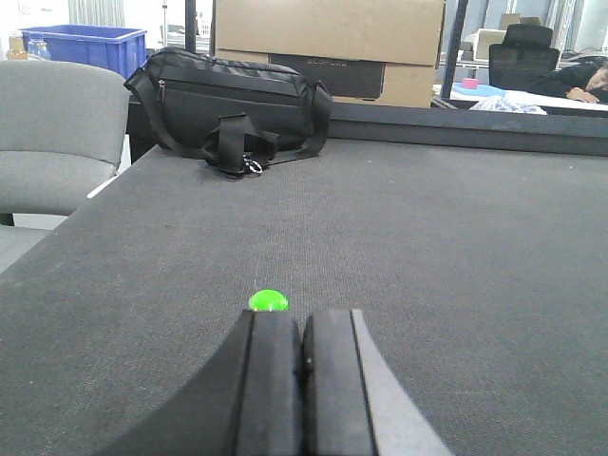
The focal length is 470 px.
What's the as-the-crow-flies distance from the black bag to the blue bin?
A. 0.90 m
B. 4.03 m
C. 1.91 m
A. 0.90 m
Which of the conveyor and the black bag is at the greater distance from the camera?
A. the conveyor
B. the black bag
B. the black bag
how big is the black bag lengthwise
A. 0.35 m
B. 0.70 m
A. 0.35 m
